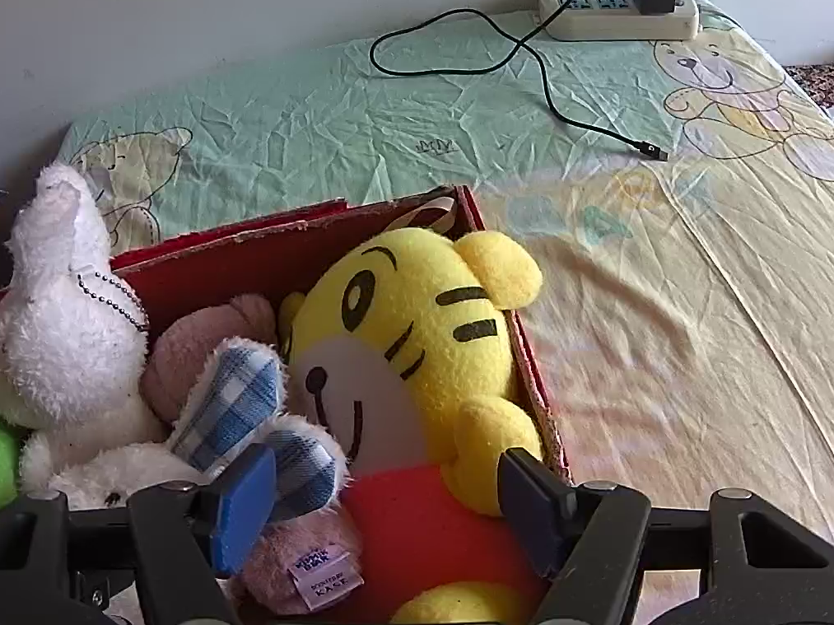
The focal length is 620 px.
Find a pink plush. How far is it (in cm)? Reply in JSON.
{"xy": [188, 341], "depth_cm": 25.4}
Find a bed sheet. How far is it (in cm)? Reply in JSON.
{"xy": [747, 315], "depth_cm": 34.7}
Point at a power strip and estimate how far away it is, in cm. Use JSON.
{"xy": [604, 14], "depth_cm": 54.2}
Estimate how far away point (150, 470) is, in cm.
19.1
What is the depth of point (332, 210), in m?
0.268
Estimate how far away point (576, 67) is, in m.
0.535
